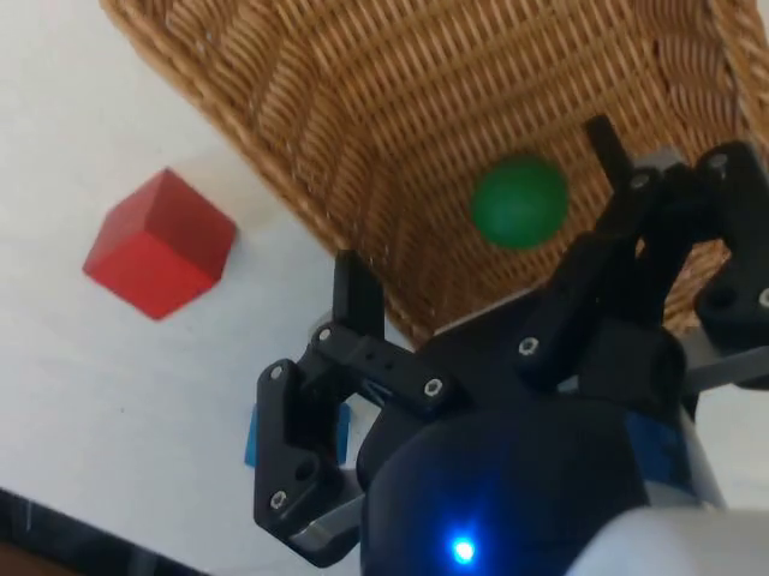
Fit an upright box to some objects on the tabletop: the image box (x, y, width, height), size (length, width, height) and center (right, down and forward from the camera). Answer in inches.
1. red cube: [84, 169, 152, 150]; [2.0, 1.8, 2.0]; [-4.5, -1.0, 15.0] in

